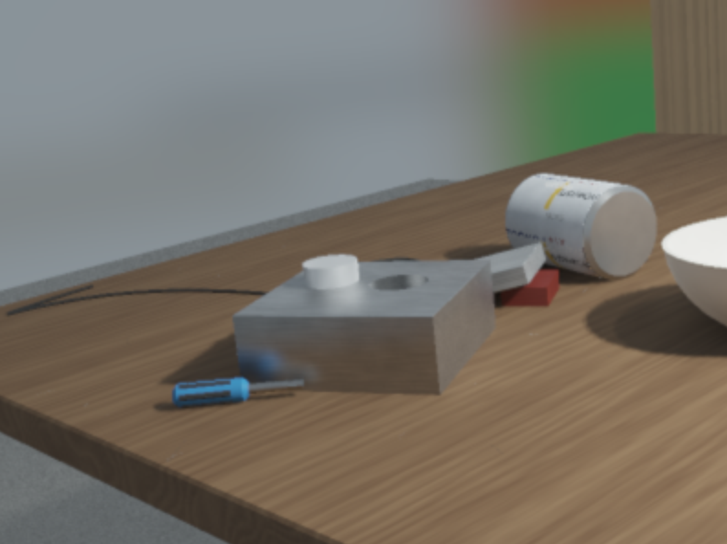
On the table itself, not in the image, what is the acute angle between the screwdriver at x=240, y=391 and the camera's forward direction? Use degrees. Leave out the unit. 88
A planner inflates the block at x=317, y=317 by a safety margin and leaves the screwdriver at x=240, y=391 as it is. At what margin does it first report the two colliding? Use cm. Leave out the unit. 0.4
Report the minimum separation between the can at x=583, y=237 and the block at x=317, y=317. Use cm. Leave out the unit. 10.8
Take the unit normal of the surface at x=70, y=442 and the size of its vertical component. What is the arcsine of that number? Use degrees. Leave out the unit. 1
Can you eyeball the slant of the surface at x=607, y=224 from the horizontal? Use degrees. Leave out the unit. 90
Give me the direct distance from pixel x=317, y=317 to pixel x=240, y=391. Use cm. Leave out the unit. 6.5
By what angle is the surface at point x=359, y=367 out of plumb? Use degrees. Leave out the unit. 0
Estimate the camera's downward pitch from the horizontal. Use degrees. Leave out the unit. 14
